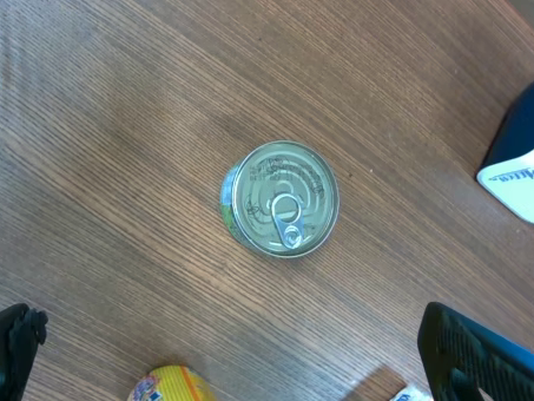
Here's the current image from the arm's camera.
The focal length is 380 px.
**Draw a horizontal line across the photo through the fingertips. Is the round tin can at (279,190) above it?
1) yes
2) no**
1)

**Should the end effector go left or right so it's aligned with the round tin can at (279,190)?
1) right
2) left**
1)

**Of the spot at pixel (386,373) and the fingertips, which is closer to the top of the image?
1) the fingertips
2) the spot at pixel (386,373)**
1)

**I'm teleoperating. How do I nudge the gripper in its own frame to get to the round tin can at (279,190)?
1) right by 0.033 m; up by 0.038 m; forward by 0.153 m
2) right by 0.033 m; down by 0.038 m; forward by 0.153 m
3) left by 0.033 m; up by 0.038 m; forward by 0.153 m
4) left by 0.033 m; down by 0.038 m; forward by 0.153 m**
2)

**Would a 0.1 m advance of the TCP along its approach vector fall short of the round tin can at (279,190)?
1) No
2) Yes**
2)

